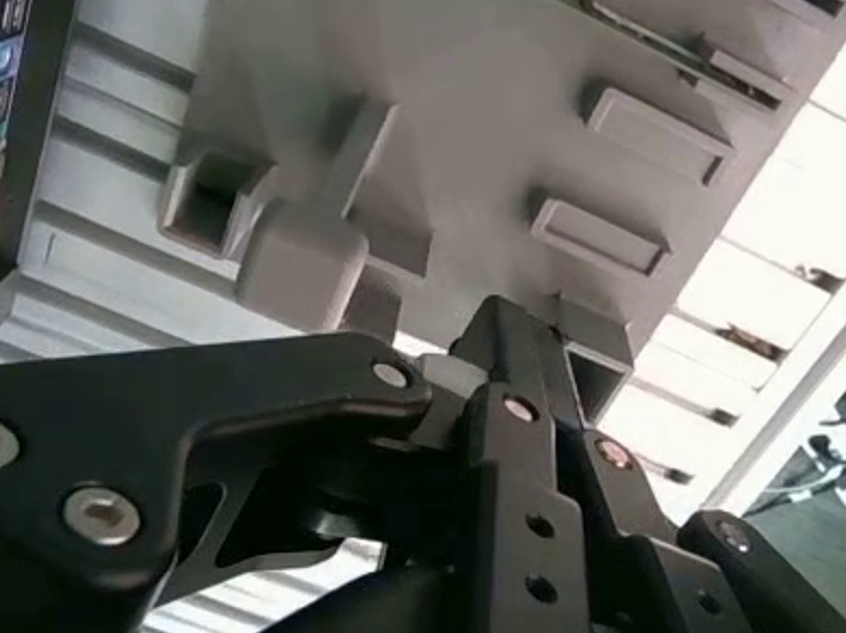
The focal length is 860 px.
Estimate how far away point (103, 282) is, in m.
0.39
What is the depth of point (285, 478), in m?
0.11
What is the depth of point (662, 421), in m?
0.42
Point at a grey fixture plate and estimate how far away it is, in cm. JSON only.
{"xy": [352, 3], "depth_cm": 31.6}
